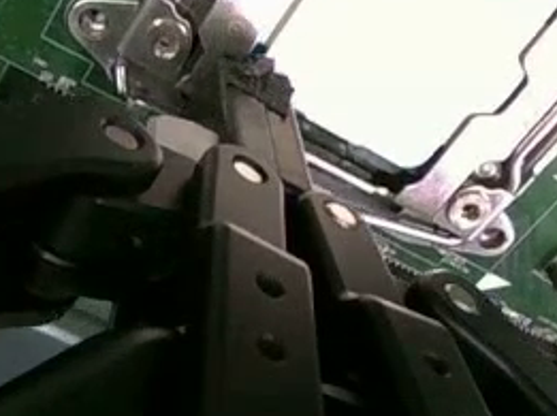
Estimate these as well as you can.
Does the spot at pixel [30, 167] sit beyond the 200 mm mark from the camera?
no
For the spot at pixel [112, 395] and the spot at pixel [77, 280], whose distance to the camera is larger?
the spot at pixel [77, 280]
If I'm looking through this camera, how far away is the spot at pixel [233, 54]? (in millimetres)
149 mm
Depth reading at the spot at pixel [474, 58]? (in millimetres)
154 mm
